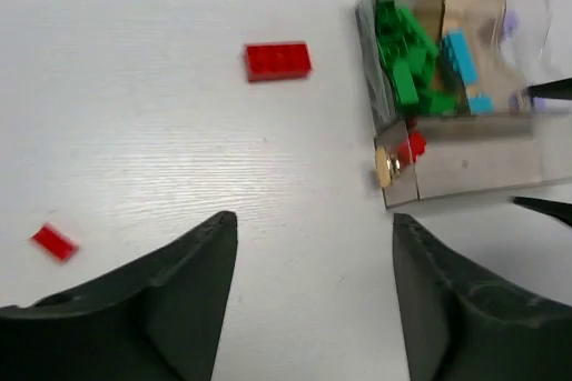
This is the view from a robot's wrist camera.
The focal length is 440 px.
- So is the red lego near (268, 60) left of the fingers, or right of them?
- Left
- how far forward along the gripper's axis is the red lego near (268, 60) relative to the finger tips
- 10.6 in
